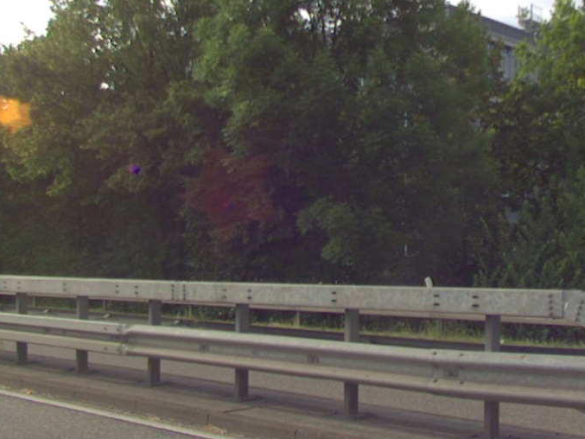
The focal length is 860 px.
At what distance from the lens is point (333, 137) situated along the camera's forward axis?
21510mm

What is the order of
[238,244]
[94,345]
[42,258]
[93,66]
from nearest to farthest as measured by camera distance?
[94,345] < [238,244] < [93,66] < [42,258]

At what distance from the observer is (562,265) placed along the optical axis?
18.5 metres

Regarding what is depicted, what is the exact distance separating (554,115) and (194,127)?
50.0 ft

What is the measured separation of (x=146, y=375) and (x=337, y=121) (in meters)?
12.4

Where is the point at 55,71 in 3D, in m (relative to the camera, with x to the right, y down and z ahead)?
(-7.27, -4.44, 26.92)

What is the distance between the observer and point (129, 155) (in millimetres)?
29789

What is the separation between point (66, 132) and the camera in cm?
2825

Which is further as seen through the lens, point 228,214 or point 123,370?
point 228,214

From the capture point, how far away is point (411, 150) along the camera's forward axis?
70.4 ft

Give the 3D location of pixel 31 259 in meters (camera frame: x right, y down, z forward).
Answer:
(-10.46, 1.56, 35.11)

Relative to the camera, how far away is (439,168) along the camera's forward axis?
25810mm

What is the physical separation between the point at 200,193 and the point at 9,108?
26.6ft

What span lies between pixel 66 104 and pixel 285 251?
26.6ft

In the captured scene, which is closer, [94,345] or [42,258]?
[94,345]

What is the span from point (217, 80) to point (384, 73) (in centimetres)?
694

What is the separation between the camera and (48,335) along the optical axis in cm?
949

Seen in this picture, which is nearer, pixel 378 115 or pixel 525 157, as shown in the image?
pixel 378 115

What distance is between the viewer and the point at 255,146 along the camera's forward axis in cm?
2167

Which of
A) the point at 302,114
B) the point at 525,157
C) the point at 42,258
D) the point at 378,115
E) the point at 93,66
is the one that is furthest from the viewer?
the point at 42,258

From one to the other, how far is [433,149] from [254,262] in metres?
6.57

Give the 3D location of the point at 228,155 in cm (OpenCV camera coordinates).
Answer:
(-192, -188, 2634)

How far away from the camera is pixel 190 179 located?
81.8 feet
